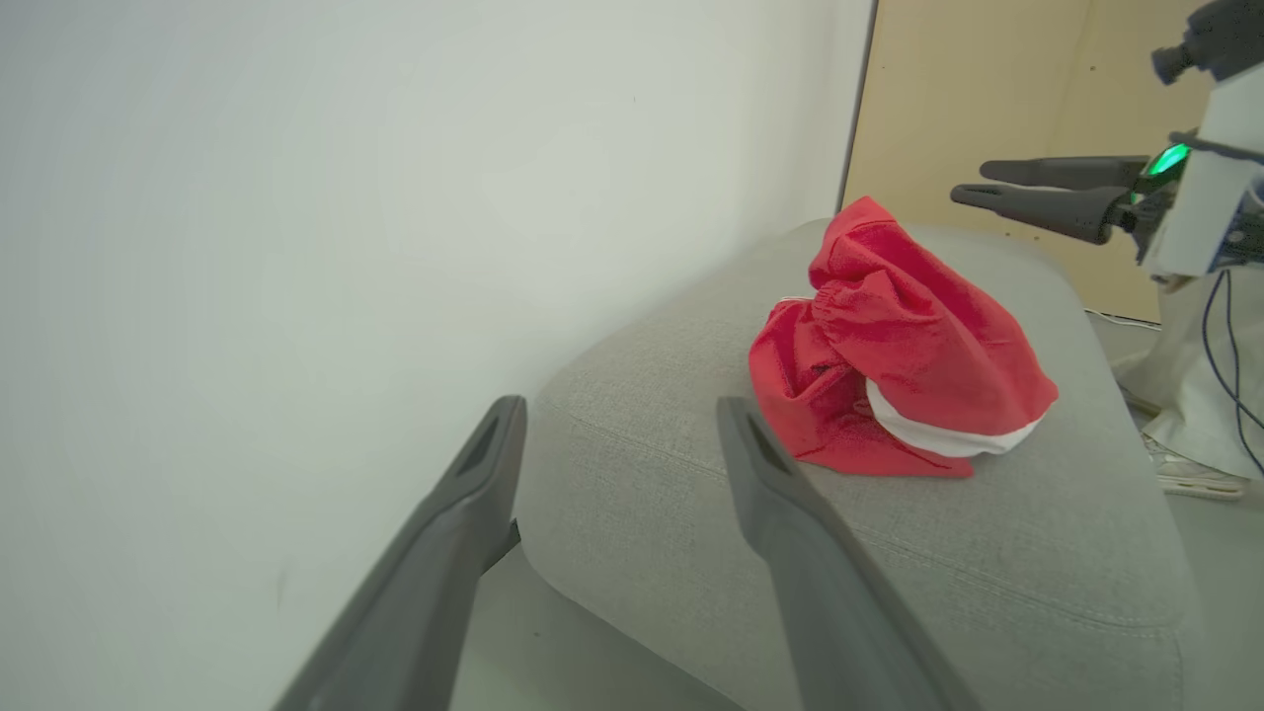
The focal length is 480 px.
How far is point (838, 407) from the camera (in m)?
0.337
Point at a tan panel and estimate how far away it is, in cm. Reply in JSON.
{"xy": [987, 89], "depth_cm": 130.6}
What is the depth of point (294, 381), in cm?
38.5
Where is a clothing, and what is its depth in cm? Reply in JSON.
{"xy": [890, 335], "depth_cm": 28.8}
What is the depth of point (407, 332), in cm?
45.8
